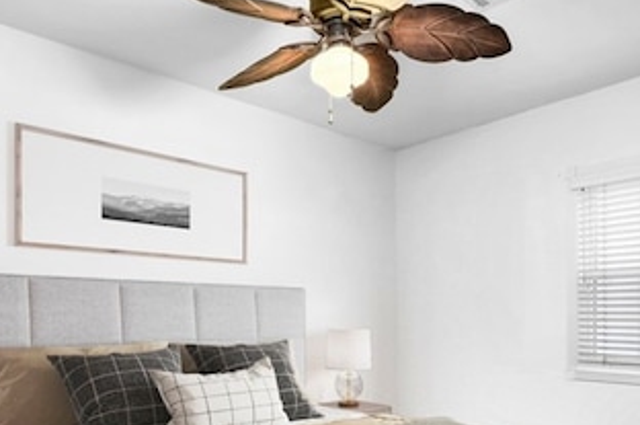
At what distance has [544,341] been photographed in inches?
148

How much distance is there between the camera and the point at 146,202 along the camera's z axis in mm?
3330

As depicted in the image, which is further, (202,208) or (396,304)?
(396,304)

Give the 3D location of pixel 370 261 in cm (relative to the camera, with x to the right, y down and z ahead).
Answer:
(42, 43, 461)

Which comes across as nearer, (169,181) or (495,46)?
(495,46)

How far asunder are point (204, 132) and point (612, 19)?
7.65 feet

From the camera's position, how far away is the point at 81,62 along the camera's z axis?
3216 mm

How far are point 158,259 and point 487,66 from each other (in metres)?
2.22

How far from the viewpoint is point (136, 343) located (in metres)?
2.93

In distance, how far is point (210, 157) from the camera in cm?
369

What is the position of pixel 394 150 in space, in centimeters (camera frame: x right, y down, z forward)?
(65, -49, 495)

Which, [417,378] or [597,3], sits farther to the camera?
[417,378]

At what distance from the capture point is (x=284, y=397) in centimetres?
272

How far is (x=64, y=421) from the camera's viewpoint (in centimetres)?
234

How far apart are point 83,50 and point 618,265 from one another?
338 cm

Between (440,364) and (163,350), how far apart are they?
2.44m

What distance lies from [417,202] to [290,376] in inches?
90.7

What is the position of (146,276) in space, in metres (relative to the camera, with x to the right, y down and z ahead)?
(-1.01, 0.39, 3.28)

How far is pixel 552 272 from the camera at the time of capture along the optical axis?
3782 mm

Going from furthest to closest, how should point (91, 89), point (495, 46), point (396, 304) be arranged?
point (396, 304)
point (91, 89)
point (495, 46)

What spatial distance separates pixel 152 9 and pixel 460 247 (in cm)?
269

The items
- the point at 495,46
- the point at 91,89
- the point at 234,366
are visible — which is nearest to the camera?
the point at 495,46

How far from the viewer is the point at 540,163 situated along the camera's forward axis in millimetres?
3951
